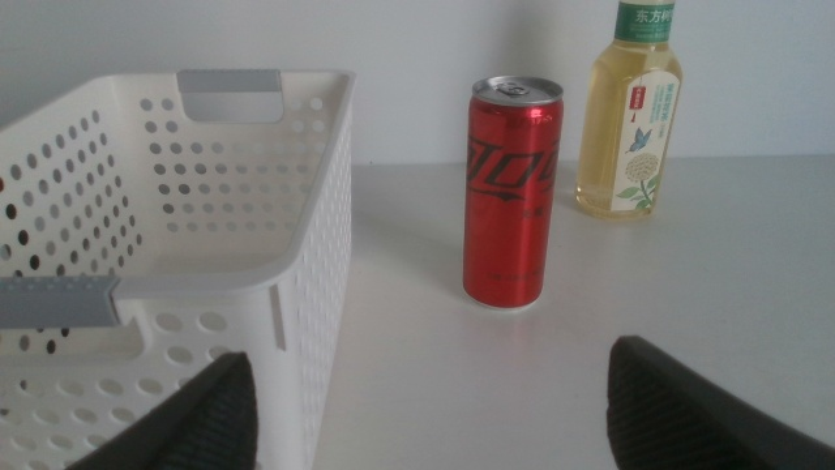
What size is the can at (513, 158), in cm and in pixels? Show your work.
Real span ≈ 15.0 cm
Opposite edges: (507, 307), (517, 77)
Span in pixels = √((517 − 507)² + (307 − 77)²) = 230 px
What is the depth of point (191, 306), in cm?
19.4
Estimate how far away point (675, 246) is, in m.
0.477
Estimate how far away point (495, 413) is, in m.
0.320
